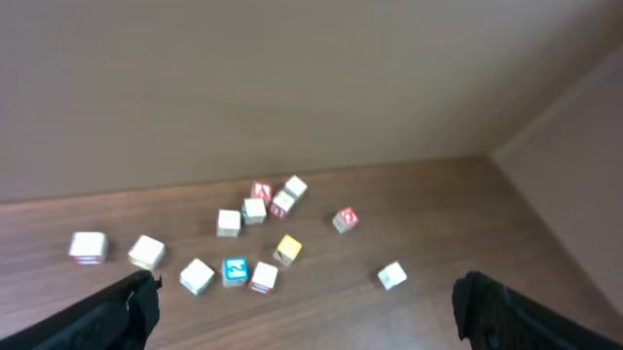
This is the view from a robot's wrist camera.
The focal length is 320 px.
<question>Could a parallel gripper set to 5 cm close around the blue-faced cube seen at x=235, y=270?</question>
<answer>Yep.</answer>
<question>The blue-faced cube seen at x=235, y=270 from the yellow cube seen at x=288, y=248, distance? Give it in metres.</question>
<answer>0.087 m.</answer>
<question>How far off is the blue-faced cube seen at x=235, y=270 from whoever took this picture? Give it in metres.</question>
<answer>0.433 m.</answer>
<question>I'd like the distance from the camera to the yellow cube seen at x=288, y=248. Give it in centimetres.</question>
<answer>48.1 cm.</answer>
